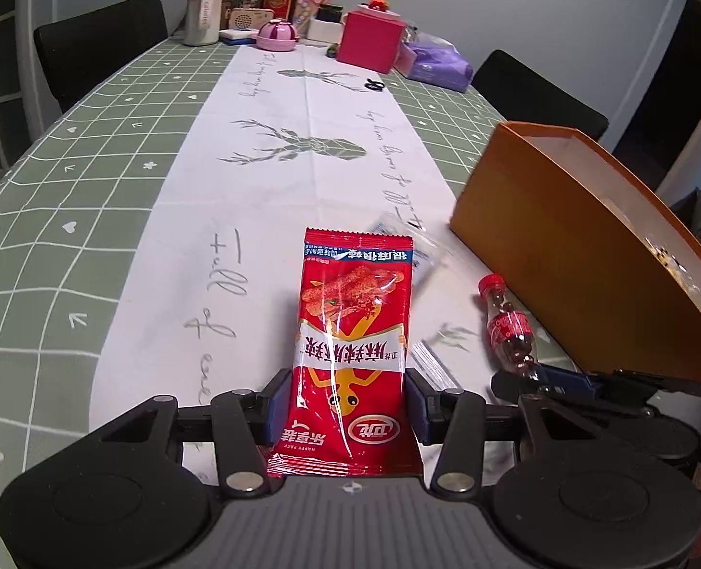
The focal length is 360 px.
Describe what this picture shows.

A black gripper holds a red snack packet above a table with a green-and-white patterned covering, with a small bottle of dark liquid and an orange-brown box to the right and black chairs and assorted items in the background.

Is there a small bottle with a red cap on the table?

Yes, on the right

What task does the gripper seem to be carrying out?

Gripping a red snack packet

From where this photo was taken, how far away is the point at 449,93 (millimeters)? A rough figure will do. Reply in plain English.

It's about 685 mm away.

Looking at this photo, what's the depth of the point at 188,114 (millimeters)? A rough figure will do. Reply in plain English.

Its depth is about 382 mm.

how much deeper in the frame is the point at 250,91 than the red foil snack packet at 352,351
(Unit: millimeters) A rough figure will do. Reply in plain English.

About 307 mm.

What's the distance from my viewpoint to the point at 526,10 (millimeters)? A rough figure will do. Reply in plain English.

Around 781 mm.

